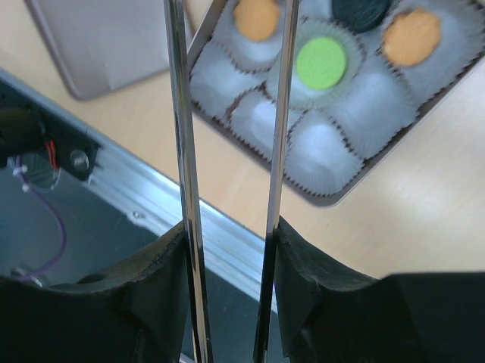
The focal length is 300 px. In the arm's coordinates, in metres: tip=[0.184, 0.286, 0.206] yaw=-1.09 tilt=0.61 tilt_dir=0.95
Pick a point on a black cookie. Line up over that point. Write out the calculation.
Black cookie: at (362, 15)
Where the gripper would land: (287, 151)
Error right in the image ~ 0.057 m
Error up in the image ~ 0.116 m
Image right, in the arm's axes = (cos(yaw), sin(yaw)) = (cos(-1.09), sin(-1.09)) = (0.462, -0.887)
Image up, in the arm's axes = (-sin(yaw), cos(yaw)) = (0.887, 0.462)
Move = error right * image right + error up * image up = 0.057 * (0.462, -0.887) + 0.116 * (0.887, 0.462) = (0.129, 0.003) m
Goal = tip + move = (0.184, 0.286) + (0.129, 0.003) = (0.313, 0.289) m
Distance to move = sqrt(0.129**2 + 0.003**2) = 0.129 m
Already lined up (within 0.02 m)? 0.129 >= 0.02, so no
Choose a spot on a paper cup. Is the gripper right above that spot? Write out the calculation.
Paper cup: at (320, 165)
Where the gripper would land: (287, 151)
Error right in the image ~ 0.031 m
Error up in the image ~ -0.015 m
Image right, in the arm's axes = (cos(yaw), sin(yaw)) = (cos(-1.09), sin(-1.09)) = (0.462, -0.887)
Image up, in the arm's axes = (-sin(yaw), cos(yaw)) = (0.887, 0.462)
Move = error right * image right + error up * image up = 0.031 * (0.462, -0.887) + (-0.015) * (0.887, 0.462) = (0.001, -0.034) m
Goal = tip + move = (0.184, 0.286) + (0.001, -0.034) = (0.185, 0.252) m
Distance to move = sqrt(0.001**2 + (-0.034)**2) = 0.034 m
Lined up (within 0.02 m)? 0.034 >= 0.02, so no
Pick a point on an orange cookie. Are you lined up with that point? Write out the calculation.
Orange cookie: at (413, 35)
Where the gripper would land: (287, 151)
Error right in the image ~ 0.094 m
Error up in the image ~ 0.099 m
Image right, in the arm's axes = (cos(yaw), sin(yaw)) = (cos(-1.09), sin(-1.09)) = (0.462, -0.887)
Image up, in the arm's axes = (-sin(yaw), cos(yaw)) = (0.887, 0.462)
Move = error right * image right + error up * image up = 0.094 * (0.462, -0.887) + 0.099 * (0.887, 0.462) = (0.131, -0.038) m
Goal = tip + move = (0.184, 0.286) + (0.131, -0.038) = (0.315, 0.248) m
Distance to move = sqrt(0.131**2 + (-0.038)**2) = 0.136 m
Lined up (within 0.02 m)? 0.136 >= 0.02, so no
